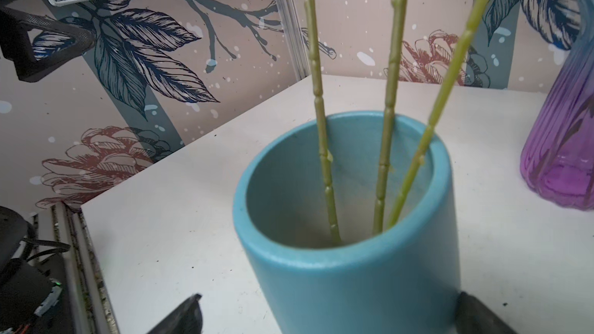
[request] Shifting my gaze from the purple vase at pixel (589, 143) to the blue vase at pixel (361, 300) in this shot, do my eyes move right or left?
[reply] Left
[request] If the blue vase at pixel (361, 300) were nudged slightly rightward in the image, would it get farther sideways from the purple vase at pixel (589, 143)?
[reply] No
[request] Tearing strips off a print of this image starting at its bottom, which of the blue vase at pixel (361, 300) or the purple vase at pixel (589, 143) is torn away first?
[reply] The blue vase
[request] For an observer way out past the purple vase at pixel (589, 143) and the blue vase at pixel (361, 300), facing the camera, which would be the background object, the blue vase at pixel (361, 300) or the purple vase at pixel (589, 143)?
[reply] The blue vase
